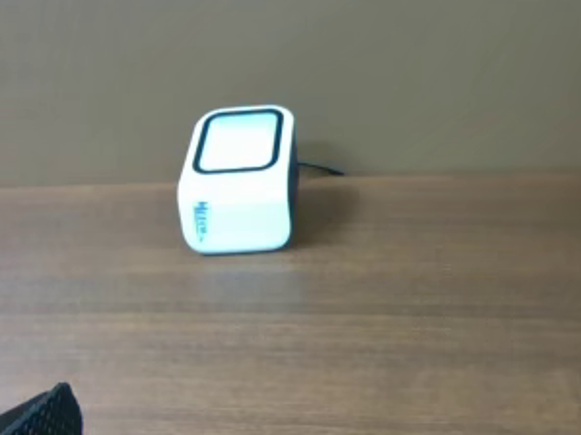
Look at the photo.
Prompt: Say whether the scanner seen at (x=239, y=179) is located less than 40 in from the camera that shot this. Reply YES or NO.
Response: YES

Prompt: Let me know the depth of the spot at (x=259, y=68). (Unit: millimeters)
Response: I'd say 611 mm.

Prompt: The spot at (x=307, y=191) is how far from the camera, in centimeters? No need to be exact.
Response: The camera is 62 cm from the spot at (x=307, y=191).

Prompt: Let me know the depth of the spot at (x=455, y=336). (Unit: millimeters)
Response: Roughly 396 mm from the viewpoint.

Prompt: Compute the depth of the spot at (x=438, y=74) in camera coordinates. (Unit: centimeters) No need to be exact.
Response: 57 cm from the camera.

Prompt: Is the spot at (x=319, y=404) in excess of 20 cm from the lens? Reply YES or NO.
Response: YES

